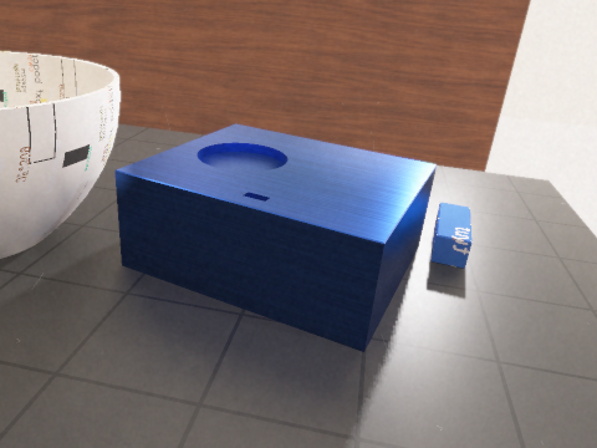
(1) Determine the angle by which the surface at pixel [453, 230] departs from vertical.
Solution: Approx. 89°.
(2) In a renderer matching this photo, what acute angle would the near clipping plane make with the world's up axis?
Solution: Approx. 25°.
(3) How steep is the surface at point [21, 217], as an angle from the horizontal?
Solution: Approx. 58°.
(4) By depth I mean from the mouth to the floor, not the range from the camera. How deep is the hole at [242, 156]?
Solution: Approx. 6 mm.
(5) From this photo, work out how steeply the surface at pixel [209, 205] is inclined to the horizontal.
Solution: Approx. 90°.
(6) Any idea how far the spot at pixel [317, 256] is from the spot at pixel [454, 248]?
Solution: Approx. 117 mm.
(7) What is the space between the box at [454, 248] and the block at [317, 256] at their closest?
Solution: Approx. 8 mm.
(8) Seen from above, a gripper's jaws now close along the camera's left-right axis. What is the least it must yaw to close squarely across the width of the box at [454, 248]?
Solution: Approx. 14°.
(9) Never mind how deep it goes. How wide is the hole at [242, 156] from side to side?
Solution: Approx. 51 mm.
